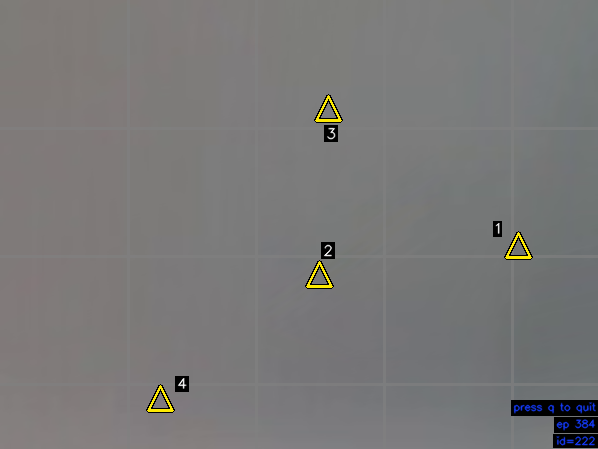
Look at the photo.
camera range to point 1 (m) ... 0.372
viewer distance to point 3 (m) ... 0.320
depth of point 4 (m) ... 0.358
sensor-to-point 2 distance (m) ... 0.351
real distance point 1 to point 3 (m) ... 0.113
